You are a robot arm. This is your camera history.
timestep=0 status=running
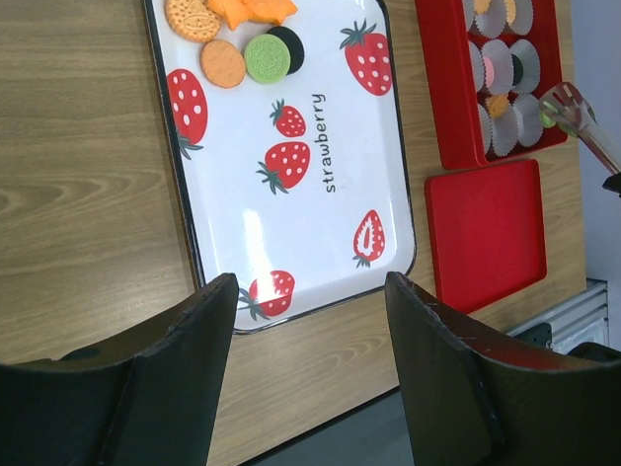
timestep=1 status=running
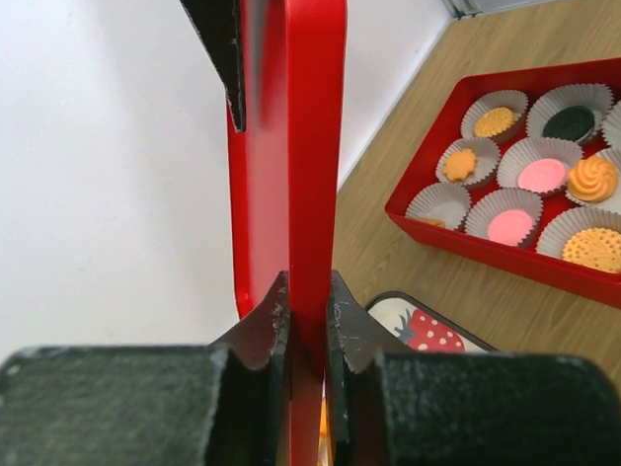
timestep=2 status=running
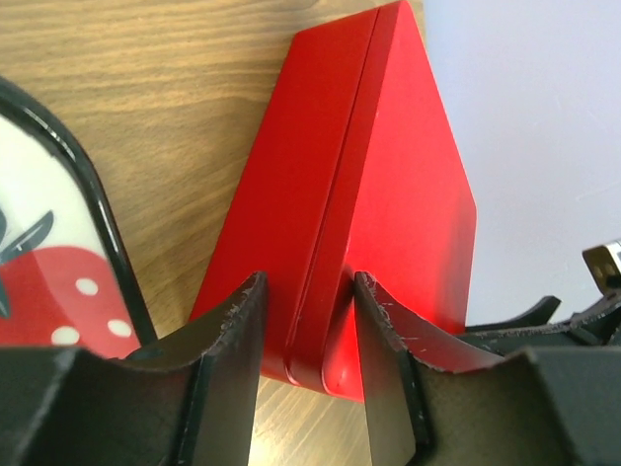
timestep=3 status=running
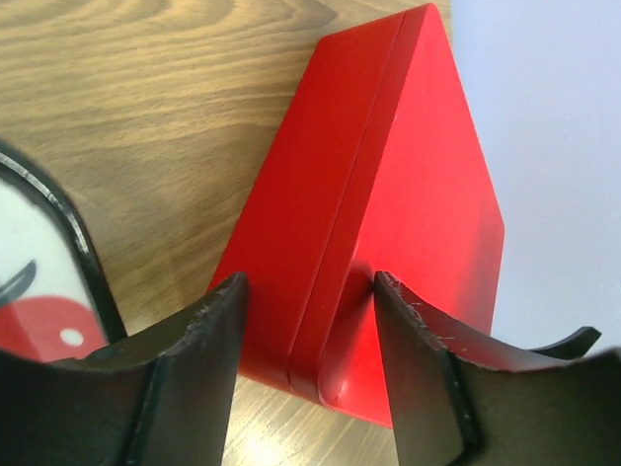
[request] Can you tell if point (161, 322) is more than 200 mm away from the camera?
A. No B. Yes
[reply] A
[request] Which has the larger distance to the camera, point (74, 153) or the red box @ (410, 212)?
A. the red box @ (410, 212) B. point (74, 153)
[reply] A
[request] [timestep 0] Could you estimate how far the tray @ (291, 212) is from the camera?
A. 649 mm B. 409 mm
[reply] B
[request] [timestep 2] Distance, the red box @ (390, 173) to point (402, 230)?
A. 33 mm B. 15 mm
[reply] A
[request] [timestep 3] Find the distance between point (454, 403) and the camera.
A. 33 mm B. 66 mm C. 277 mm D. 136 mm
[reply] B
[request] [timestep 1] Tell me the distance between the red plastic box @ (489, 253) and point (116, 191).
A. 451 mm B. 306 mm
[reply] A
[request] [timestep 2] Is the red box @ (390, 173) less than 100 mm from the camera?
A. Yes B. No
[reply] B
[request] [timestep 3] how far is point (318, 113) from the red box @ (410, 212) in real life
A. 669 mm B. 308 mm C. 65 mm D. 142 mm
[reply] C
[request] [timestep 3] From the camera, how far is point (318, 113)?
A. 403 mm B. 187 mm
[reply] B
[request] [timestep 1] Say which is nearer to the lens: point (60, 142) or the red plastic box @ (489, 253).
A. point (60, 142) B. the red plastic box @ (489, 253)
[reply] B
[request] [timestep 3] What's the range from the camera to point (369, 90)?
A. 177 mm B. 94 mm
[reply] A
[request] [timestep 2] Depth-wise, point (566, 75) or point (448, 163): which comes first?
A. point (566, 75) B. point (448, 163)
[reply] B
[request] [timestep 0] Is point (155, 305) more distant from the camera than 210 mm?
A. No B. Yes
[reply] B
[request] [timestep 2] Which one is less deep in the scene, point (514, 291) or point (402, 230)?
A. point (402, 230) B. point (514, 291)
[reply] A
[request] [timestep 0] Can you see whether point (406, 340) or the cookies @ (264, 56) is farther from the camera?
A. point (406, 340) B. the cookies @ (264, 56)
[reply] B
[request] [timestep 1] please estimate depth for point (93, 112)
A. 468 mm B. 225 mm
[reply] A
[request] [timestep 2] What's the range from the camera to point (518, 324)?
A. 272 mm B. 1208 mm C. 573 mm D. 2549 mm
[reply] A
